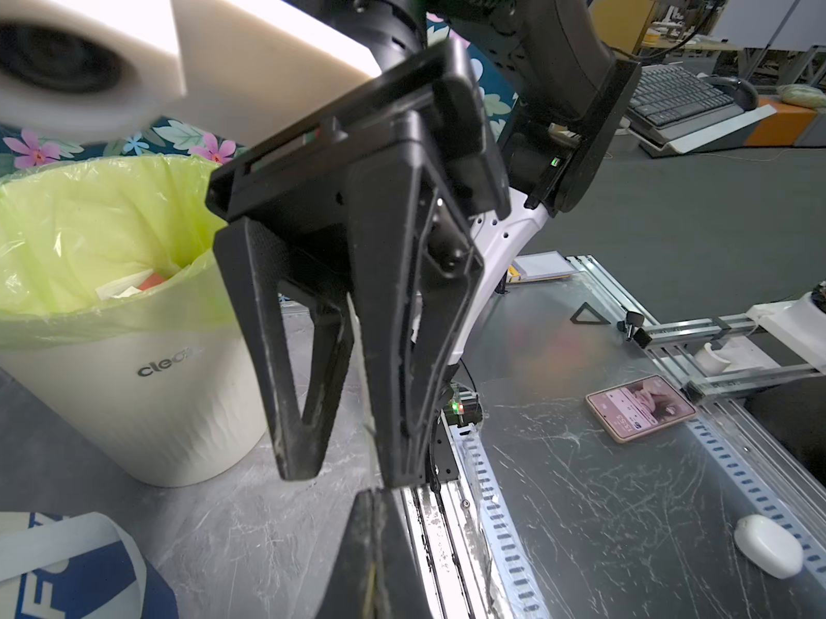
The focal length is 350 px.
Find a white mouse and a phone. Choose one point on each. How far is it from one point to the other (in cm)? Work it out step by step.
White mouse: at (768, 547), depth ≈ 41.0 cm
Phone: at (642, 406), depth ≈ 56.7 cm
Gap in the image plane ≈ 11.9 cm
Depth gap = 56.7 − 41.0 = 15.7 cm
Distance = √(gap in the image plane² + depth gap²) = √(11.9² + 15.7²) = 19.7 cm
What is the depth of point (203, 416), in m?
0.371
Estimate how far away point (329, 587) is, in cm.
6.4
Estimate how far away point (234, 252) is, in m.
0.118
